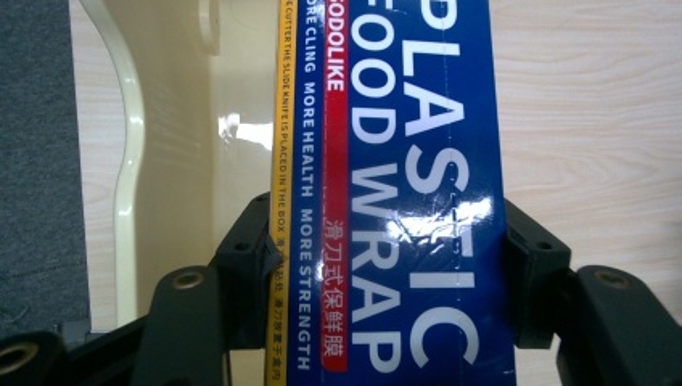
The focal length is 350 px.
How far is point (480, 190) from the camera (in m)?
0.08
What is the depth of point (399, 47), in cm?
9.0
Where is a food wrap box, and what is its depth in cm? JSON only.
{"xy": [390, 293], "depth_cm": 7.8}
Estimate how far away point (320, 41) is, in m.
0.09
